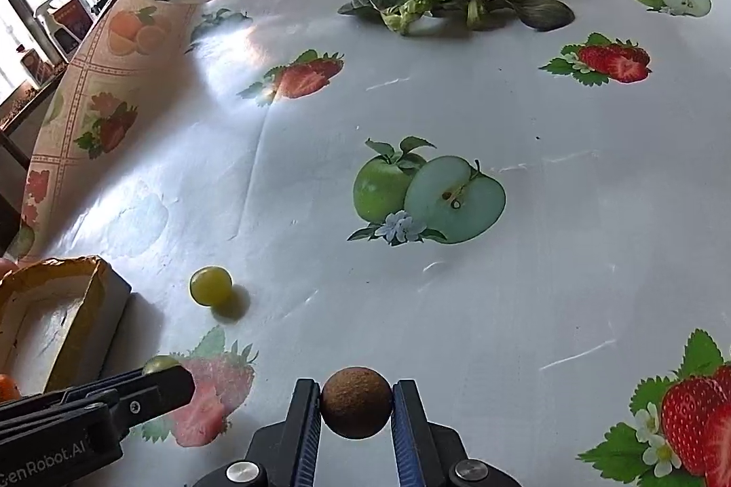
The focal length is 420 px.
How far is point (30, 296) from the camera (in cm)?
33.0
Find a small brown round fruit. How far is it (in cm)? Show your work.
Location: (355, 401)
Edge pixels: (356, 366), (356, 439)
Span in pixels = 439 - 366 = 73 px
Actual span ≈ 2.0 cm
Distance from the camera = focal length · actual span / span in pixels = 420 · 2.0 / 73 = 11.5 cm
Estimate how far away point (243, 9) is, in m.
0.416
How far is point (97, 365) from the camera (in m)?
0.248
